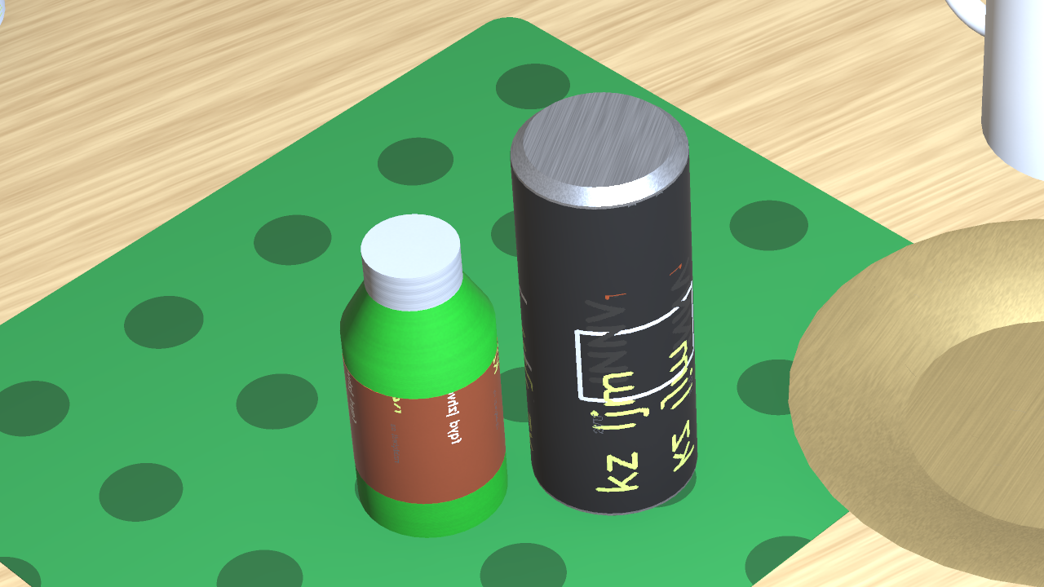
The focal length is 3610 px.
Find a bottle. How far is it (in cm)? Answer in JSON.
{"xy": [423, 383], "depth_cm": 109.2}
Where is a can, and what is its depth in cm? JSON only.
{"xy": [607, 301], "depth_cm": 107.4}
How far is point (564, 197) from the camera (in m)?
1.052
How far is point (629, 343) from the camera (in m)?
1.086
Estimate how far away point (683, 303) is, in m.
1.093
